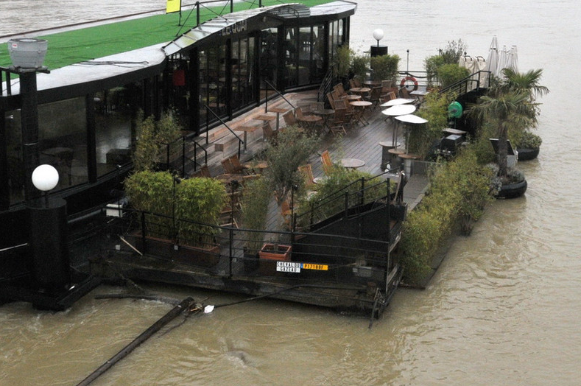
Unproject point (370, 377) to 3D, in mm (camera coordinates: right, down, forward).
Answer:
(930, 2139, 10936)

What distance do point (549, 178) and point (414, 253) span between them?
286 inches

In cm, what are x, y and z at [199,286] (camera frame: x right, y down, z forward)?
(-120, 123, 1235)

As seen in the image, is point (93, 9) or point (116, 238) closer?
point (116, 238)

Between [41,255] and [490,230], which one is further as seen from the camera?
[490,230]

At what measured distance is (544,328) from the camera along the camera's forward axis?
488 inches

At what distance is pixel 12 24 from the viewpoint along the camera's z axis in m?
44.6

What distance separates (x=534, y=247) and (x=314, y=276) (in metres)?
4.90

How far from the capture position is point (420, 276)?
43.2 ft

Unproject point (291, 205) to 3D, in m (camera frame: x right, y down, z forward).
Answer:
(0.01, 0.17, 12.85)

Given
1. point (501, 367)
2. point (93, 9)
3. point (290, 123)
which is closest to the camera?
point (501, 367)

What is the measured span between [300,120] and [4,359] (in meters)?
9.06

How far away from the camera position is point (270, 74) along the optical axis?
65.0 ft

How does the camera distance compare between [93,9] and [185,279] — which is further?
[93,9]

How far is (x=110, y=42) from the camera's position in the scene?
15.6 meters

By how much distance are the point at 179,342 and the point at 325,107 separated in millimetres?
9530

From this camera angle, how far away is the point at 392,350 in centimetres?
1151

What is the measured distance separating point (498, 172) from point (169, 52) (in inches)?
275

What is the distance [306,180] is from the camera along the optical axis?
46.7 feet

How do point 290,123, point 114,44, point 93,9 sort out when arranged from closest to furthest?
point 114,44, point 290,123, point 93,9

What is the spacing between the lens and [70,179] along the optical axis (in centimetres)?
1241

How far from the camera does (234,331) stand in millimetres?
11733

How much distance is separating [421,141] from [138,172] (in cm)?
618
